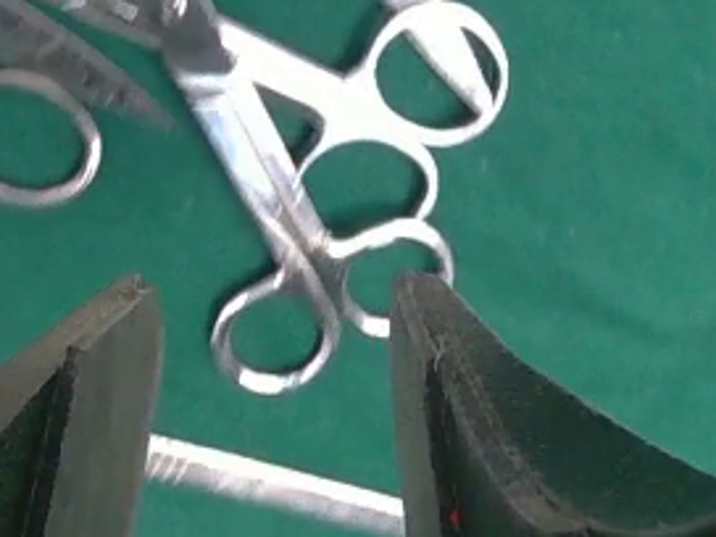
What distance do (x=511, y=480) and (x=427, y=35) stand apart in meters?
0.133

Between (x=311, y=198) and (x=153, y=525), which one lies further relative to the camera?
(x=153, y=525)

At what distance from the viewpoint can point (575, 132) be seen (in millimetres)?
217

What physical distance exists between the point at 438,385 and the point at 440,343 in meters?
0.011

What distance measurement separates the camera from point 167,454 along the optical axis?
225mm

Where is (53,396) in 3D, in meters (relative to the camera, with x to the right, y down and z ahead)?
(-0.028, 0.012, 0.097)

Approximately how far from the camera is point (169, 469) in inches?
8.94

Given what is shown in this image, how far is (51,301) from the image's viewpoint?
19.8 centimetres

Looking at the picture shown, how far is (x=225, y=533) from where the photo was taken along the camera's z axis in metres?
0.240

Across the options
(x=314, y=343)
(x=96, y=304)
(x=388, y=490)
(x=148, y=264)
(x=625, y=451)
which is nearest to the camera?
(x=625, y=451)

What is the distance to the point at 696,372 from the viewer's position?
265 mm

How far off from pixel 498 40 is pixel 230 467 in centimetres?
10.9

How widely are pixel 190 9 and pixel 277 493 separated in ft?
0.379

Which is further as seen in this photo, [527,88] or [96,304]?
[527,88]

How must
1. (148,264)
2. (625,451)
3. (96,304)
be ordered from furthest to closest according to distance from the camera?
(148,264) > (96,304) > (625,451)

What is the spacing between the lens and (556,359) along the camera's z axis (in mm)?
247

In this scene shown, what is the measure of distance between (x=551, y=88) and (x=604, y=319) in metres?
0.063

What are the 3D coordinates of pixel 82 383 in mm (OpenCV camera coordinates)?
(-27, 11, 101)

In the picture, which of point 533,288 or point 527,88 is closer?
point 527,88

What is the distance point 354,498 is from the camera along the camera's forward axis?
0.248 meters

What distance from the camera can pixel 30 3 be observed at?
170 millimetres

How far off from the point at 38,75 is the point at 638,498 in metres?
0.136

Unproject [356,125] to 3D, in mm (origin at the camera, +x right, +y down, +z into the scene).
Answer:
(0, -28, 199)
